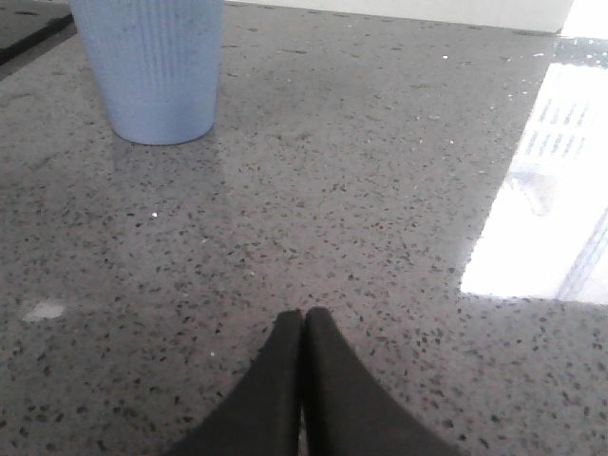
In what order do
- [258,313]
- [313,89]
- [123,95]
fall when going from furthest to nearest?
1. [313,89]
2. [123,95]
3. [258,313]

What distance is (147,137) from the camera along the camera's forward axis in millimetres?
245

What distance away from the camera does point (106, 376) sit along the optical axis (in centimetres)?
14.0

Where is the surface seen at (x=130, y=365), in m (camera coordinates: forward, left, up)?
(0.143, 0.054, -0.045)

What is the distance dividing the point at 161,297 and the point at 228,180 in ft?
0.26

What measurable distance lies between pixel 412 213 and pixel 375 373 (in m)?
0.09

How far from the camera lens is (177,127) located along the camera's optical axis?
0.802ft

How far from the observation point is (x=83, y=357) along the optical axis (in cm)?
14.4

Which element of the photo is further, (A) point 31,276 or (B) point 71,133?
(B) point 71,133

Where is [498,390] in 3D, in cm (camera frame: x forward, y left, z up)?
(14.8, -6.0, -5.4)

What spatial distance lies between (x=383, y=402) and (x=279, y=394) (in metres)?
0.02

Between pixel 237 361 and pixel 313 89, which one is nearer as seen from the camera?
pixel 237 361

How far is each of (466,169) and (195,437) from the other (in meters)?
0.23

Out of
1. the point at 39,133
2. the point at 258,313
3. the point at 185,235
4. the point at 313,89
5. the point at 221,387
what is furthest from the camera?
the point at 313,89

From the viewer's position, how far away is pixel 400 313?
6.69 inches

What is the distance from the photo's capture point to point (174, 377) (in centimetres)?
14.1

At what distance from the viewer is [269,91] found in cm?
32.3

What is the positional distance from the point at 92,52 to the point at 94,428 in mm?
169

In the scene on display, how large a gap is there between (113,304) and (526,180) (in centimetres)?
21.4

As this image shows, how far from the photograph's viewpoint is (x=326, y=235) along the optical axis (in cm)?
20.2

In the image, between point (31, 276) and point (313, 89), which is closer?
point (31, 276)

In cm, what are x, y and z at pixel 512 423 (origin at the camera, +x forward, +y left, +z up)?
(14.0, -6.1, -6.1)

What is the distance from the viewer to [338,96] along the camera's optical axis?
32.6 cm
